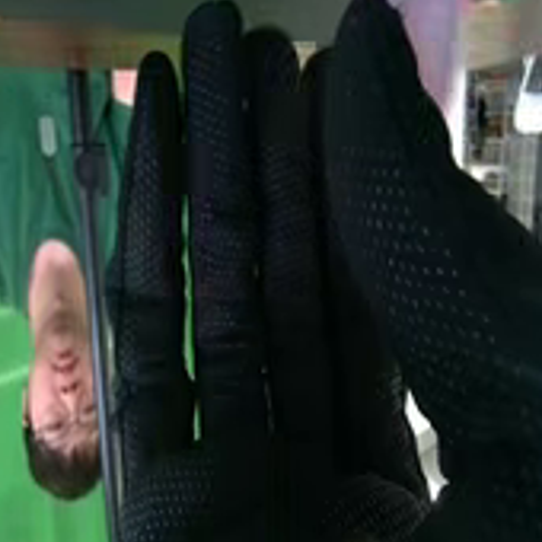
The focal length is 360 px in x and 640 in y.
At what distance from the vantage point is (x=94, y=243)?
0.375 meters

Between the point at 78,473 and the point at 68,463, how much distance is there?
2.5cm

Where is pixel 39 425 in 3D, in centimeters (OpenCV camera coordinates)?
(-48.4, 18.2, 73.8)

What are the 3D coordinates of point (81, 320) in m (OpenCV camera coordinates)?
(-0.403, 0.059, 0.756)

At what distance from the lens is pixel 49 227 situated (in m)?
0.737

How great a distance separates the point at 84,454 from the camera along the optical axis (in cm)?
76.1

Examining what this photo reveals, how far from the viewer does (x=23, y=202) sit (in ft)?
2.322

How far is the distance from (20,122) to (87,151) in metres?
0.444

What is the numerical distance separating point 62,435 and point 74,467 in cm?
4.9

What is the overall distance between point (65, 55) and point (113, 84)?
0.507 metres

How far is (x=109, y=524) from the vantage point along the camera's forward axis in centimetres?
40.8

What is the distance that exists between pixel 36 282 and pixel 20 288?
33 mm

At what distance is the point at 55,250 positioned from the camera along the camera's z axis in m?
0.747

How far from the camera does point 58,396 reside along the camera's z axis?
2.391ft

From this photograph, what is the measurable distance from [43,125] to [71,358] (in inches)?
10.48

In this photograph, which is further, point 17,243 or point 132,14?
point 17,243

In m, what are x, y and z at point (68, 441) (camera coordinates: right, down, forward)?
(-0.427, 0.203, 0.745)

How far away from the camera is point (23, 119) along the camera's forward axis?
2.252ft

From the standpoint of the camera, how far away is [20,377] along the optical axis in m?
1.087
